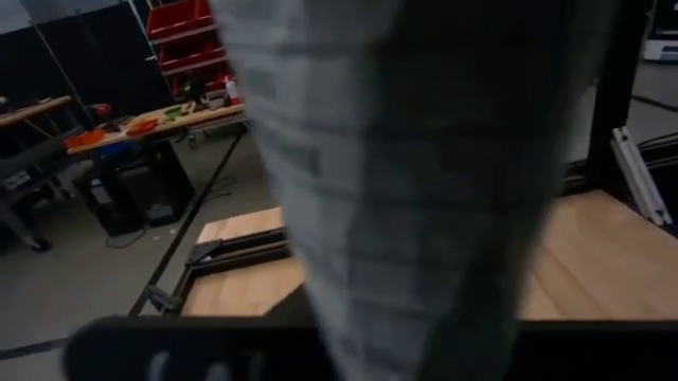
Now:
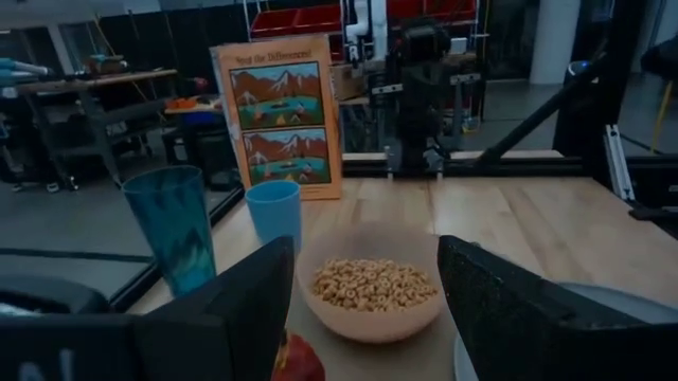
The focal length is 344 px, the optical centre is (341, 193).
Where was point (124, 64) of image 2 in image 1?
[2, 100]
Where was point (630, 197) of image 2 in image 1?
[667, 220]
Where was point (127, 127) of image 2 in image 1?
[29, 176]
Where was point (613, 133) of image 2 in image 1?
[625, 138]
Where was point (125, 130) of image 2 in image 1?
[28, 180]
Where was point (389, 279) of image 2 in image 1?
out of view
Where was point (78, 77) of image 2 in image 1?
out of view
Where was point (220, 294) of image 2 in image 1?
on the gripper
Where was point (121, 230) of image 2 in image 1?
[51, 304]
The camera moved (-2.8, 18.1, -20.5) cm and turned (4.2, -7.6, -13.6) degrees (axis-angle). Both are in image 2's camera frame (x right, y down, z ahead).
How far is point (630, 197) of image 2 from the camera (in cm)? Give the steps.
Match in image 1: (667, 220)
Lens distortion: small
Corrected for the turn = (667, 220) rotated by (-4.2, 7.6, 13.6) degrees = (751, 347)
Parallax in y = 347 − 197 = 150 px
Pixels from centre = 347 − 193 = 154 px
Depth = (focal length × move down − pixels from centre × move ahead) / parallax = (344 × 18.1 − 154 × (-20.5)) / 150 = (6226.4 − (-3157)) / 150 = 9383.4 / 150 = 62.6 cm
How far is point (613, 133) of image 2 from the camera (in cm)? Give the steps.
Match in image 1: (625, 138)
Lens distortion: small
Corrected for the turn = (625, 138) rotated by (-4.2, 7.6, 13.6) degrees = (714, 241)
Parallax in y = 241 − 133 = 108 px
Pixels from centre = 241 − 193 = 48 px
Depth = (focal length × move down − pixels from centre × move ahead) / parallax = (344 × 18.1 − 48 × (-20.5)) / 108 = (6226.4 − (-984)) / 108 = 7210.4 / 108 = 66.8 cm
